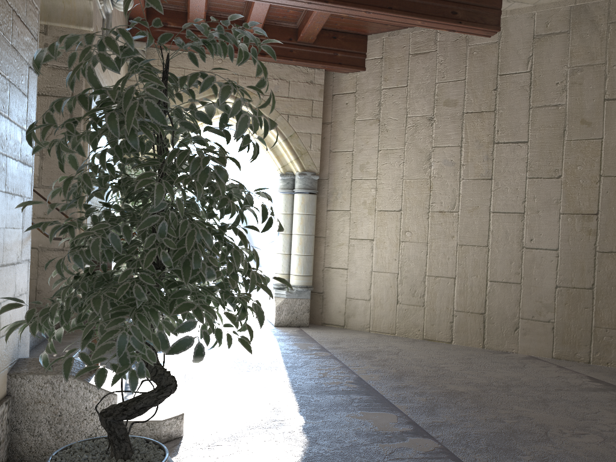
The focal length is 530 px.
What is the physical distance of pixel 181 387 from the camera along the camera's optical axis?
2993 millimetres

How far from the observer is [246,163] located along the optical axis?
7743 mm

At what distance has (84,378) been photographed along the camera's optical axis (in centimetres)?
219

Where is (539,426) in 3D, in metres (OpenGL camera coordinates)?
(1.30, -0.96, -2.99)

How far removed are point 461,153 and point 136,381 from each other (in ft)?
15.5

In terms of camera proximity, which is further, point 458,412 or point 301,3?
point 301,3

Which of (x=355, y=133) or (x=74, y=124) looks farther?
(x=355, y=133)

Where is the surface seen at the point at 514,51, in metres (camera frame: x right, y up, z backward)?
(2.00, 1.99, -5.18)

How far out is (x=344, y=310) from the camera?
6.13m

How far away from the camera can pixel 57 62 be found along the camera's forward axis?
355 cm

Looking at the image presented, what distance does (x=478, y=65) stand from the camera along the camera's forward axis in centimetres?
536

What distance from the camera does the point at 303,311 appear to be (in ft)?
19.9

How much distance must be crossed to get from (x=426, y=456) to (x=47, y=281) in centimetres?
266

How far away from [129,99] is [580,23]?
4.97 metres

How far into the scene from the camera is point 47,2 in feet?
11.4

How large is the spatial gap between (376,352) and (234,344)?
4.26ft

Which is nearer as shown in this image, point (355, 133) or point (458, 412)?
point (458, 412)

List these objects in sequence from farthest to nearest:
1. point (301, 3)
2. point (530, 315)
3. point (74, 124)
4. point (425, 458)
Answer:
point (530, 315) > point (301, 3) > point (425, 458) > point (74, 124)

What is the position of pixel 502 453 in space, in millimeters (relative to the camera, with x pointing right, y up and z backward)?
(936, -952, -2570)

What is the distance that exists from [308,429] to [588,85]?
4098 mm

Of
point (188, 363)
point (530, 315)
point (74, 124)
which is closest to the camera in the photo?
point (74, 124)

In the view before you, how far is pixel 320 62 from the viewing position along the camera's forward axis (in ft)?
19.3

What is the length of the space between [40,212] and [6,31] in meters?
1.85
